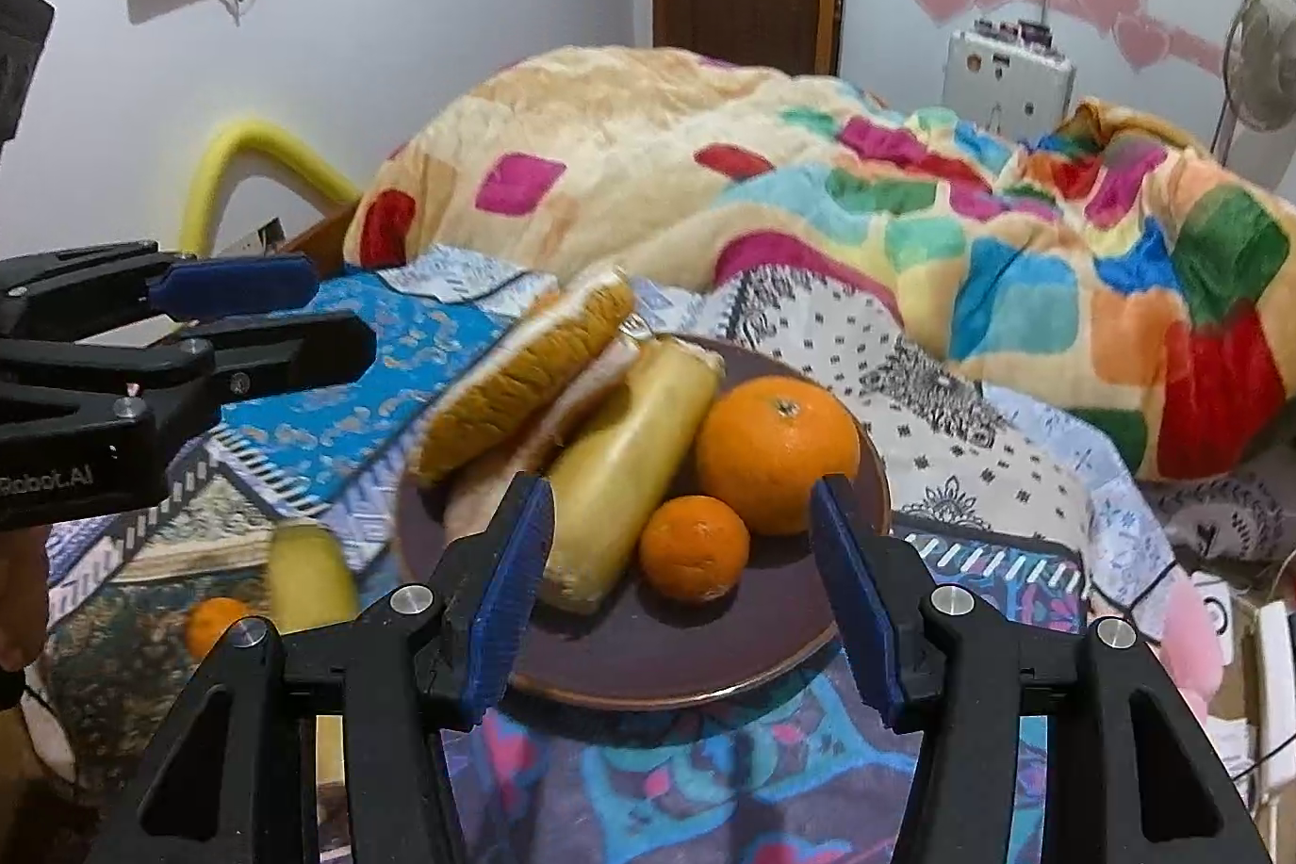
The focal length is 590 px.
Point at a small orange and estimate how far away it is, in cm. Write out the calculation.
Location: (696, 545)
Opposite edges: (646, 524), (740, 574)
Span in the image = sqrt((740 - 646)**2 + (574 - 524)**2) = 106 px
Real span ~ 3.5 cm
Distance from the camera = focal length * real span / span in the image = 590 * 3.5 / 106 = 19.5 cm
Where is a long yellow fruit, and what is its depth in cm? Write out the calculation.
Location: (617, 468)
Opposite edges: (568, 445), (664, 495)
Span in the image = sqrt((664 - 568)**2 + (495 - 445)**2) = 108 px
Real span ~ 3.7 cm
Distance from the camera = focal length * real span / span in the image = 590 * 3.7 / 108 = 20.2 cm
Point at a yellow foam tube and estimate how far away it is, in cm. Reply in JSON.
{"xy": [256, 137], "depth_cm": 98.2}
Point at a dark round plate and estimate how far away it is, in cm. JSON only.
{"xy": [648, 651], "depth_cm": 17.3}
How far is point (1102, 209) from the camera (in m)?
0.61
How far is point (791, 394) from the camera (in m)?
0.21
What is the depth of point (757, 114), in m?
0.78
